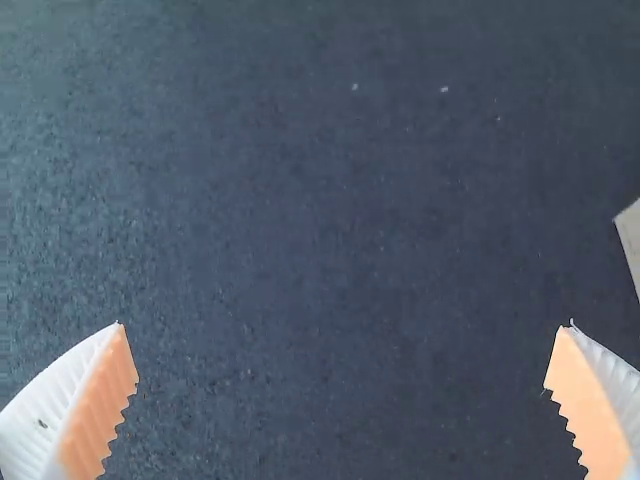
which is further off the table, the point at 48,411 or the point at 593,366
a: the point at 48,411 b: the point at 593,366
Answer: a: the point at 48,411
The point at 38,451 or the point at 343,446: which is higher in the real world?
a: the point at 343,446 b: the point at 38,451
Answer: b: the point at 38,451
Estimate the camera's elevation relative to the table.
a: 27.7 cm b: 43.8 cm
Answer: a: 27.7 cm
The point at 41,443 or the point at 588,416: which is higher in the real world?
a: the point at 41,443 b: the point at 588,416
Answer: a: the point at 41,443
